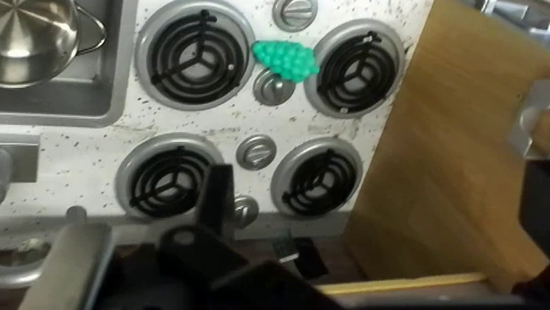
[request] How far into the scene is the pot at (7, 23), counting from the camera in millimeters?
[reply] Close to 538 mm.
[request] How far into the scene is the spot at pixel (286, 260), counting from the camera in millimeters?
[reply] Close to 736 mm.
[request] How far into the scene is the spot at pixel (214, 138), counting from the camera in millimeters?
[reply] Close to 652 mm.
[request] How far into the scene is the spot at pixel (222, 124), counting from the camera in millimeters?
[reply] Close to 644 mm.
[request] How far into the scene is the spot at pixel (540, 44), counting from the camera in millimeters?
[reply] Close to 503 mm.
